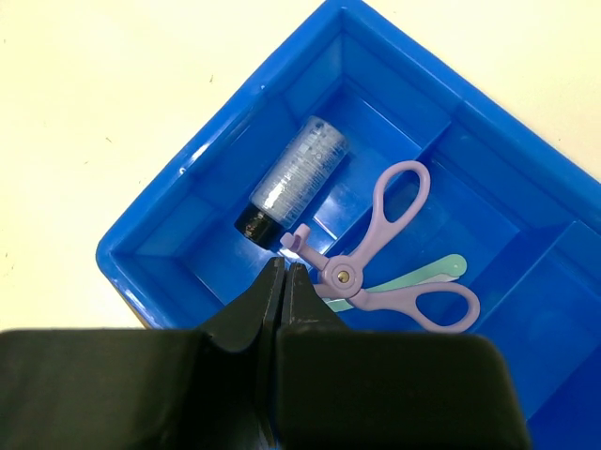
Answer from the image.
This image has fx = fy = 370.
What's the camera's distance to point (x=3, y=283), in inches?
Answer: ~11.6 in
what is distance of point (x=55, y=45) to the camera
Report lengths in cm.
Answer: ~31.4 cm
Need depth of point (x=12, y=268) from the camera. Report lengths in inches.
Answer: ~11.6 in
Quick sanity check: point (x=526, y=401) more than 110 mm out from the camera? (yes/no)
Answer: yes
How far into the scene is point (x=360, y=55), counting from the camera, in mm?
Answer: ~215 mm
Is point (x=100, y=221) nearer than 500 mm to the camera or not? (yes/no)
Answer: yes
